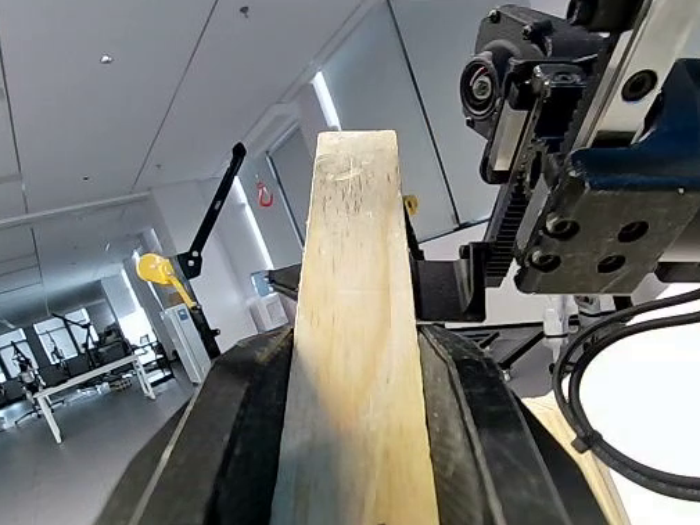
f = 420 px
Give me the range from the camera to the wooden leg at [356, 355]. Answer in inches.
Answer: Roughly 3.3 in from the viewpoint.
Guess how far the surface at [399, 434] is from the lens. Answer in inches.
Answer: Depth: 2.8 in.
Find the depth of the surface at [380, 287]. Answer in inches.
Answer: That's 3.9 in.
Could you estimate how far the surface at [350, 396] is from the camera (inches)?
Answer: It's roughly 3.1 in from the lens.
The surface at [370, 437] — depth (inches)?
Answer: It's 2.8 in away.
Could you estimate how far the surface at [399, 405] is from the camera (inches)?
Answer: Depth: 3.0 in.
From this vantage point, how far off is the surface at [365, 510] (inches)?
Answer: It's about 2.6 in away.
How far apart, point to point, are the wooden leg at [356, 355] and the surface at [399, 405] (inches)?
Answer: Estimated: 0.5 in.
